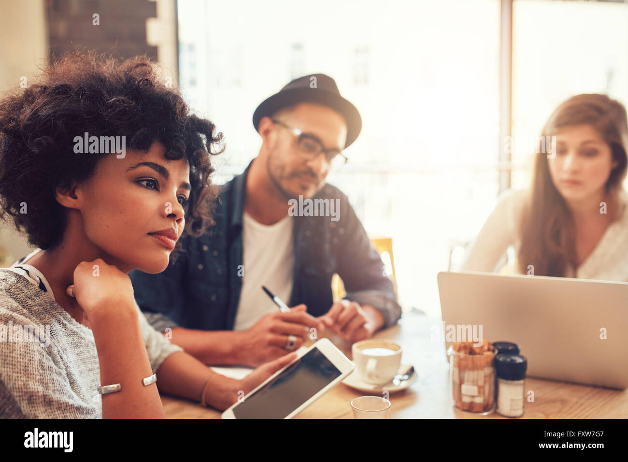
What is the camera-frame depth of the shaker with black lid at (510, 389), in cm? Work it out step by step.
Edges: (511, 353), (511, 417)
Real size parallel to the image plane ≈ 12.2 cm
Size in pixels = 417 - 353 = 64 px
Focal length ≈ 440 px
Distance from the camera = focal length * real size / size in pixels = 440 * 12.2 / 64 = 83.9 cm
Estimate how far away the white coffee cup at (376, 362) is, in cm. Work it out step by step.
Edges: (352, 356), (401, 356)
Real size parallel to the image plane ≈ 10.7 cm
Size in pixels = 401 - 352 = 49 px
Distance from the camera = focal length * real size / size in pixels = 440 * 10.7 / 49 = 96.1 cm
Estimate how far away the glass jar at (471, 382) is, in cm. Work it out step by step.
Edges: (470, 341), (472, 413)
Real size parallel to the image plane ≈ 13.9 cm
Size in pixels = sqrt((472 - 470)^2 + (413 - 341)^2) = 72 px
Distance from the camera = focal length * real size / size in pixels = 440 * 13.9 / 72 = 84.9 cm
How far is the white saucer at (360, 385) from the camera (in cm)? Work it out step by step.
Edges: (343, 384), (417, 374)
Real size parallel to the image plane ≈ 16.2 cm
Size in pixels = sqrt((417 - 343)^2 + (384 - 374)^2) = 75 px
Distance from the camera = focal length * real size / size in pixels = 440 * 16.2 / 75 = 95.0 cm
